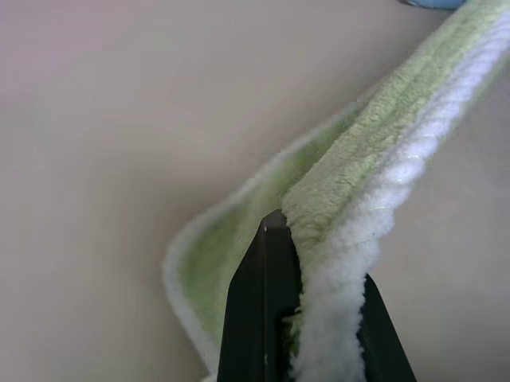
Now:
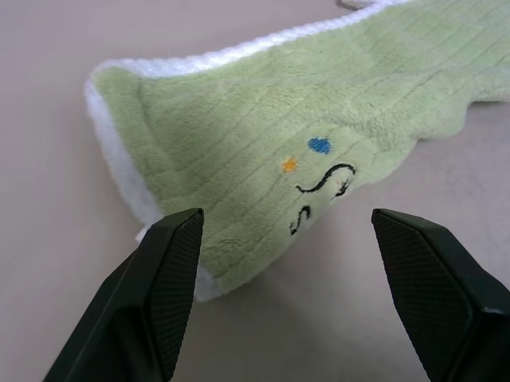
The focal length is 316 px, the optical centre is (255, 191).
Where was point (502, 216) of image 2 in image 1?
[450, 256]
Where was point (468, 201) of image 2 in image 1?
[419, 251]
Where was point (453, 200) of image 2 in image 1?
[407, 254]
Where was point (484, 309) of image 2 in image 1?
on the gripper
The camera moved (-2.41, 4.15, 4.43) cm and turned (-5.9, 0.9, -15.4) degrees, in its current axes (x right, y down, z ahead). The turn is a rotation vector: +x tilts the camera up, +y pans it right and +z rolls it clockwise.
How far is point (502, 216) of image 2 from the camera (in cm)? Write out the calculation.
In image 1: (450, 256)
Lens distortion: small
Corrected for the turn = (450, 256) rotated by (5.9, -0.9, 15.4) degrees = (420, 270)
Shift in x = 420 - 502 = -82 px
Pixels from centre = 420 - 255 = 165 px
Depth = (focal length * move right - pixels from centre * move ahead) / shift = (316 * (-2.41) - 165 * 4.43) / (-82) = (-761.56 - 730.95) / (-82) = -1492.51 / (-82) = 18.2 cm
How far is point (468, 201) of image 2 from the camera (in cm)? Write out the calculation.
In image 1: (419, 251)
Lens distortion: small
Corrected for the turn = (419, 251) rotated by (5.9, -0.9, 15.4) degrees = (393, 257)
Shift in x = 393 - 468 = -75 px
Pixels from centre = 393 - 255 = 138 px
Depth = (focal length * move right - pixels from centre * move ahead) / shift = (316 * (-2.41) - 138 * 4.43) / (-75) = (-761.56 - 611.34) / (-75) = -1372.9 / (-75) = 18.3 cm
